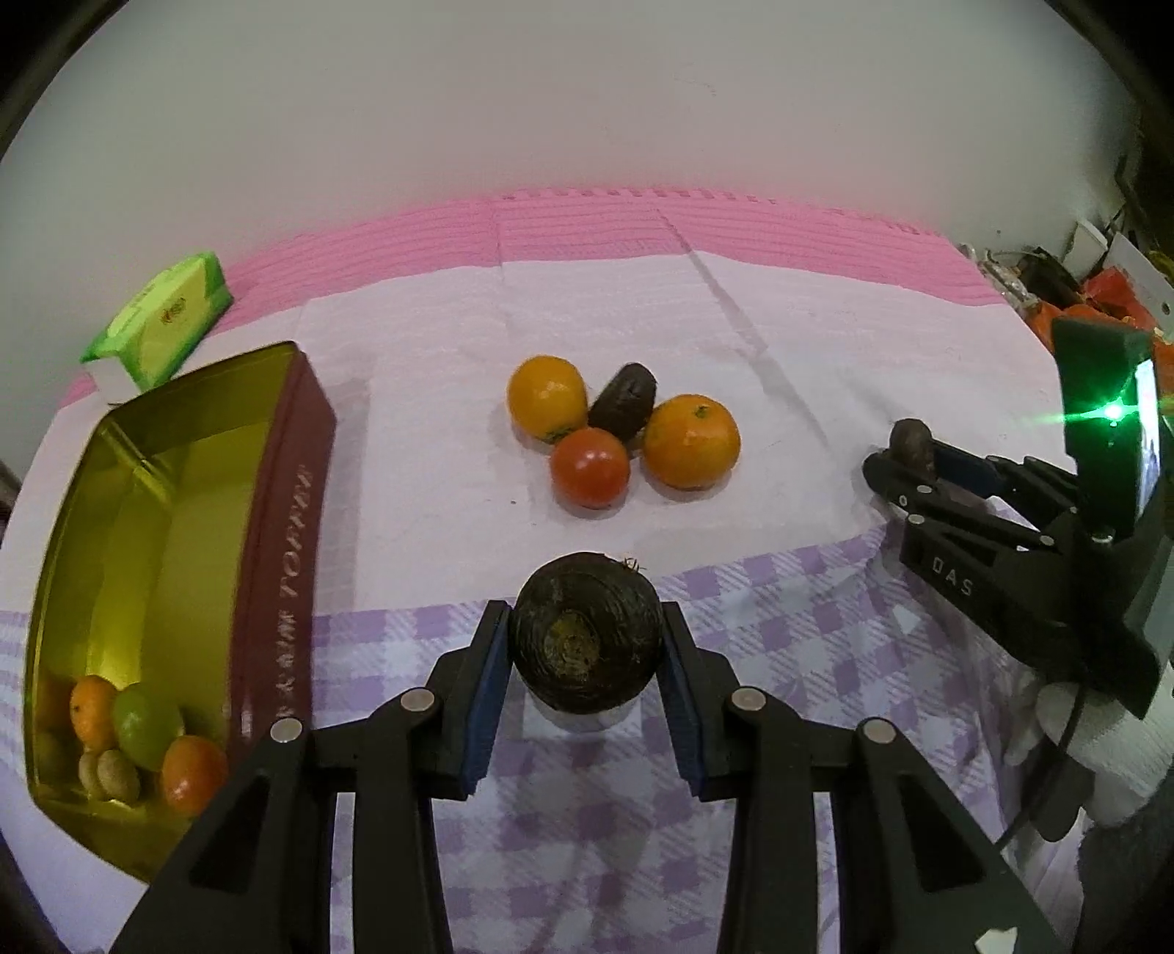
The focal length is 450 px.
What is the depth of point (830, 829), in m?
0.11
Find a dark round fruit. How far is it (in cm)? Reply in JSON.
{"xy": [585, 621], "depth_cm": 10.3}
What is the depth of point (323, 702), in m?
0.14
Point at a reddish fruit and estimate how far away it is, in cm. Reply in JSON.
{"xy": [588, 461], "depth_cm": 17.0}
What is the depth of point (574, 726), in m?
0.14
